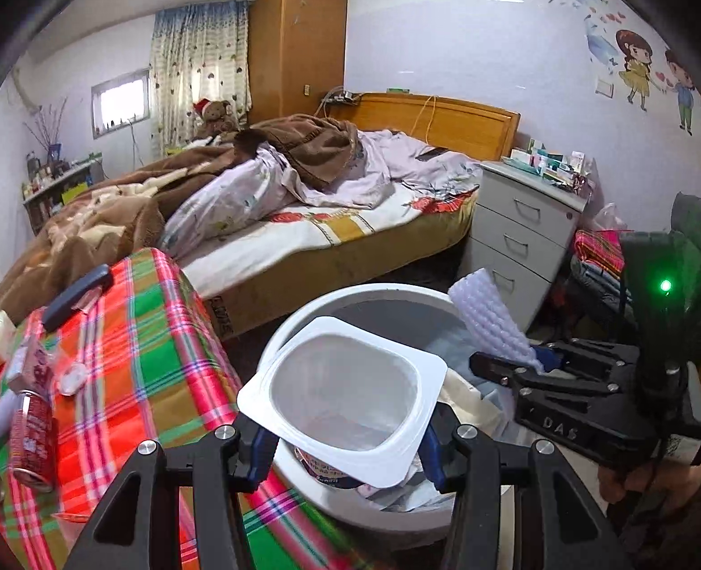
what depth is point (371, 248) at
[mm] 733 millimeters
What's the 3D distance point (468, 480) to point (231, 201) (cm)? 67.5 centimeters
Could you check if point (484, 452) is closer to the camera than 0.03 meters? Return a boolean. false
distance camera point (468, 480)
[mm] 52 millimeters
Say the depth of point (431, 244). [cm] 88.2 centimeters
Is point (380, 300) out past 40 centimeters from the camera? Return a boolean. false
